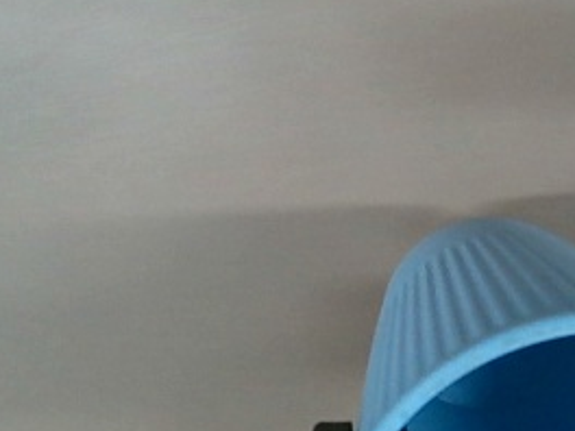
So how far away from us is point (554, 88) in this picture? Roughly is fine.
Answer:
24 centimetres
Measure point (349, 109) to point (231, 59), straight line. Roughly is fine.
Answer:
4 centimetres
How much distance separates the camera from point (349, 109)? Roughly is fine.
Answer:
25 centimetres
